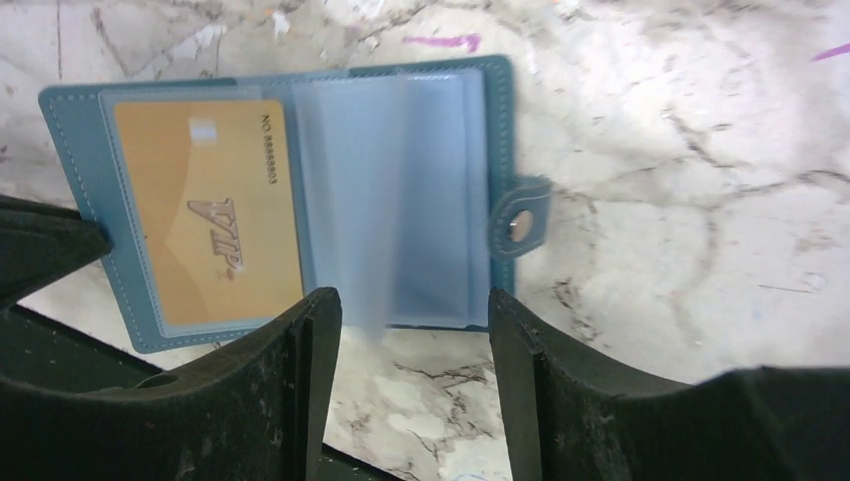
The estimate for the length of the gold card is 85 millimetres.
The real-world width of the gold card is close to 53 millimetres.
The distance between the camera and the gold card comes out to 151 millimetres.
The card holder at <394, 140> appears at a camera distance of 157 millimetres.
